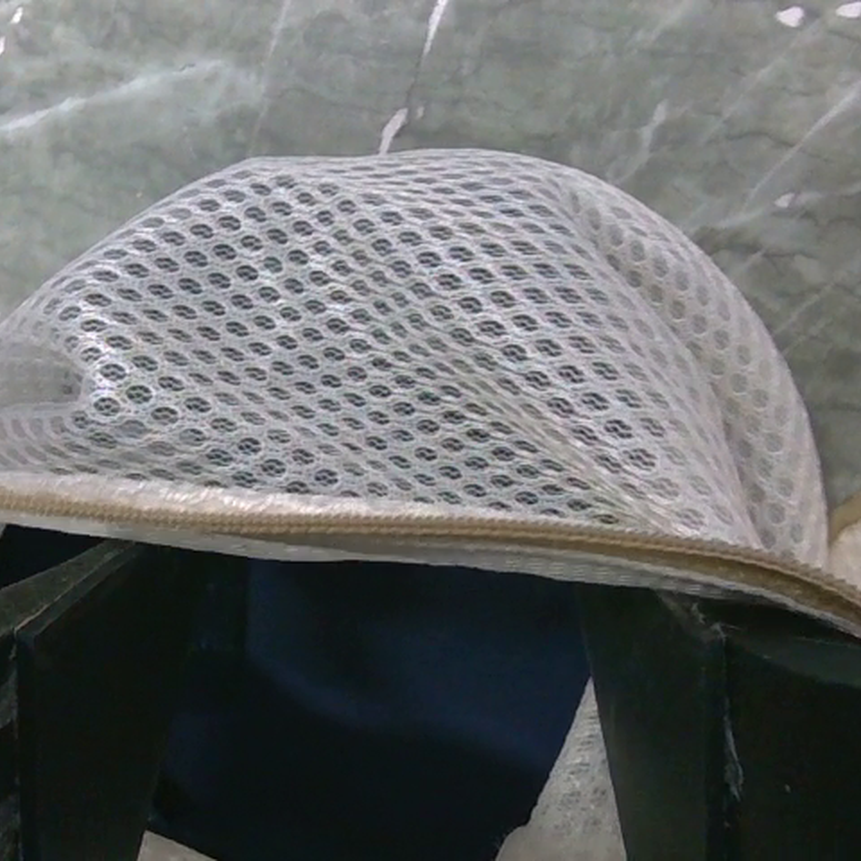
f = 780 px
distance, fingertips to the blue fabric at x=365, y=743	0.06 metres
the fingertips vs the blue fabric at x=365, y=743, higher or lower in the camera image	higher
